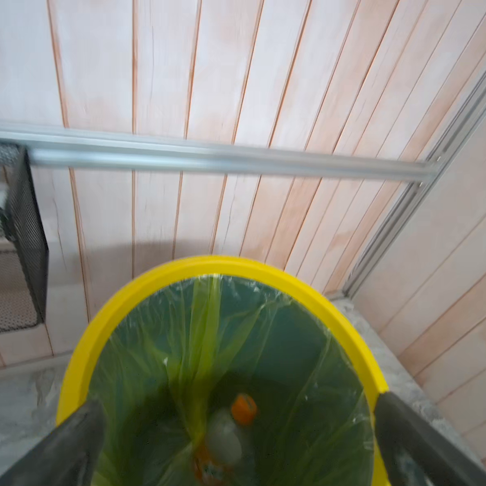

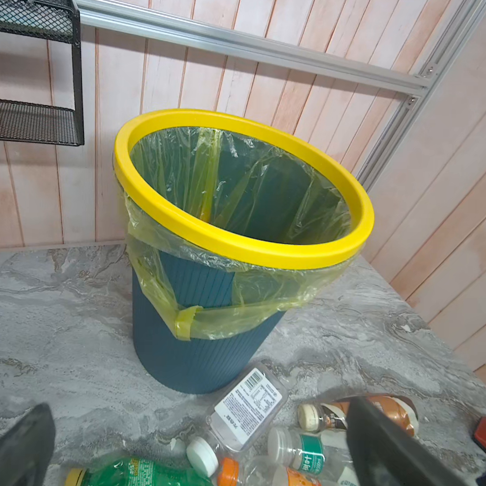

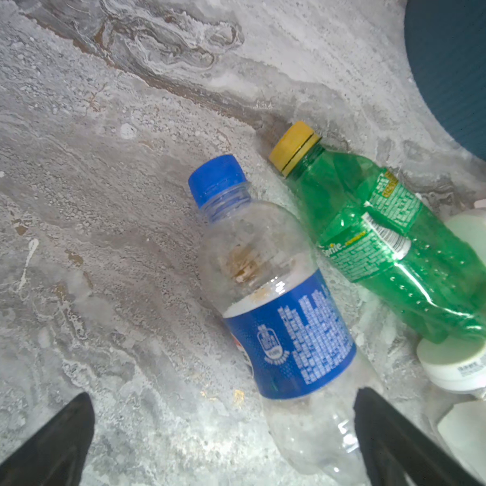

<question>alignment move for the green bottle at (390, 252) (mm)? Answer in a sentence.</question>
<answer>Move 93 millimetres to the right and 20 millimetres up.</answer>
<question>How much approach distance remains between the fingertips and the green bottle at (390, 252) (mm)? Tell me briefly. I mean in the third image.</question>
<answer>71 millimetres ahead.</answer>
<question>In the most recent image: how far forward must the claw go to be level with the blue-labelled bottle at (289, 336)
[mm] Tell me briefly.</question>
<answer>Looks like 34 millimetres.</answer>
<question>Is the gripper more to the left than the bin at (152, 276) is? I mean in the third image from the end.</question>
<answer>nope</answer>
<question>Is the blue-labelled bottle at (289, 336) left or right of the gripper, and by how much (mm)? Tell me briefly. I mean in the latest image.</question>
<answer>Close to 31 millimetres to the right.</answer>
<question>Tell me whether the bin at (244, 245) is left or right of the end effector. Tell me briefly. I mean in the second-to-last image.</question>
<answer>My answer: right.</answer>
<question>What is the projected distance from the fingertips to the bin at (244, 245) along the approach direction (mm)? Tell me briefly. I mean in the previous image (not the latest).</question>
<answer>Looks like 133 millimetres.</answer>
